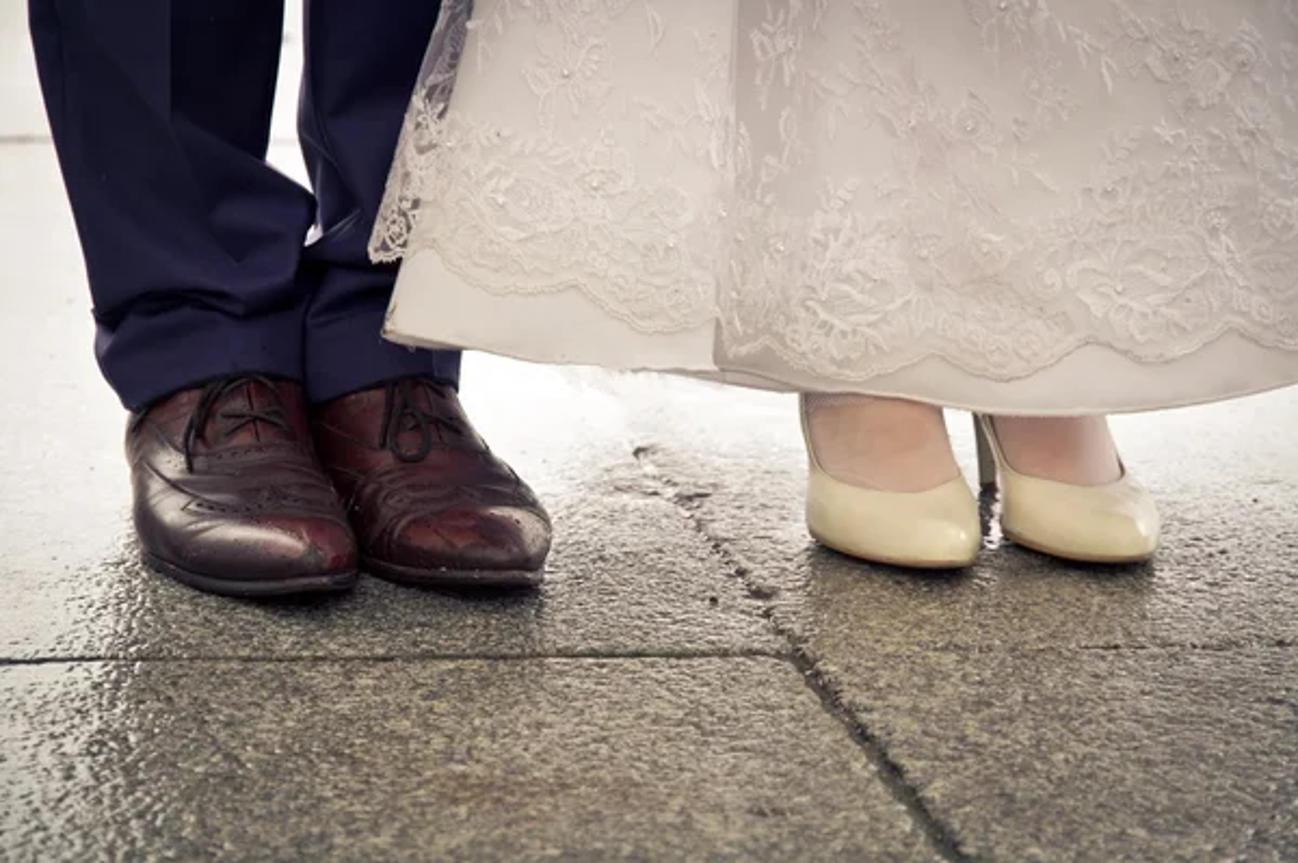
**Question:** What's the z-distance of the shoe sole @ (254,587) from the camera? No need to be exact. Spell it out.
**Answer:** One hundred thirty centimetres.

**Question:** Say which is nearer to the lens: the spot at (557,680) or the ivory high heel shoe @ (1069,509).
**Answer:** The spot at (557,680).

**Question:** Find the distance between the shoe lace @ (230,412) and the camera. No need to be exact. Spell it out.
**Answer:** One hundred thirty-eight centimetres.

